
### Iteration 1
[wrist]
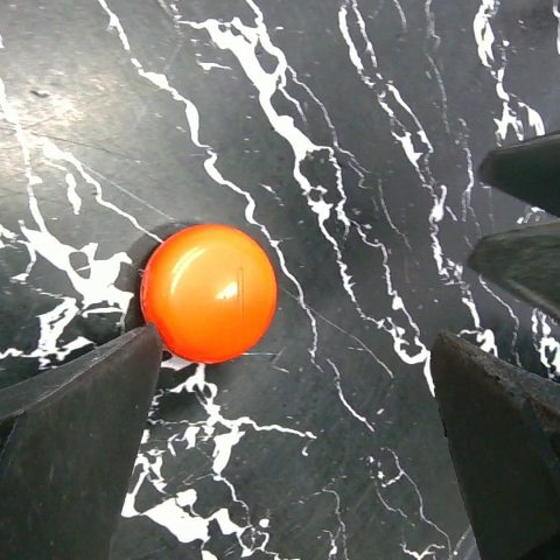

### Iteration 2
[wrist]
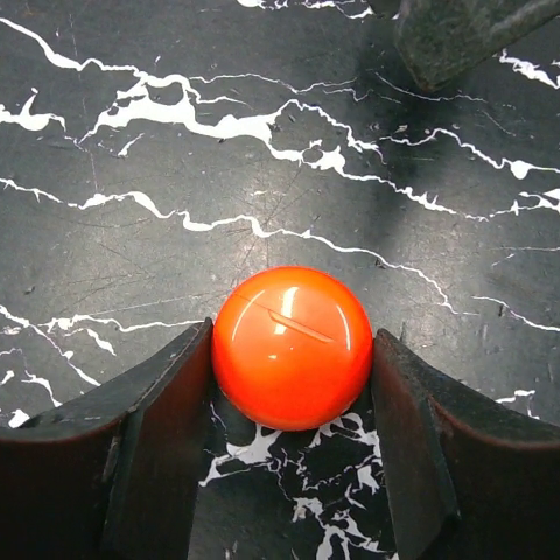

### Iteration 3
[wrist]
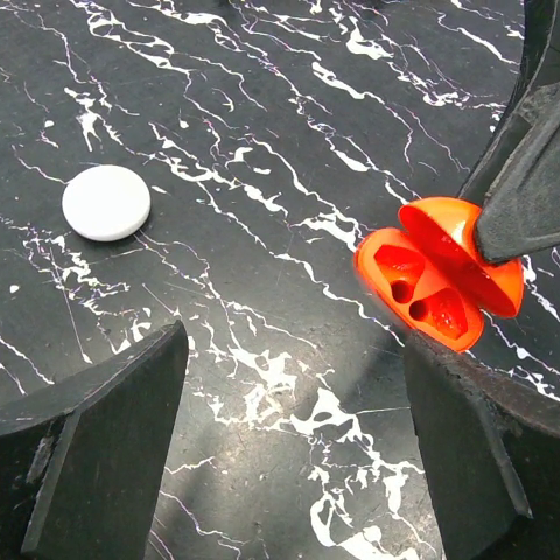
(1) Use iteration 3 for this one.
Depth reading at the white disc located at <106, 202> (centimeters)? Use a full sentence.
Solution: By my estimate, the white disc located at <106, 202> is 26.9 centimeters from the camera.
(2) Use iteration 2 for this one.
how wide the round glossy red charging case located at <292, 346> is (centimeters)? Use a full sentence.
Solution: For the round glossy red charging case located at <292, 346>, the width is 4.6 centimeters.
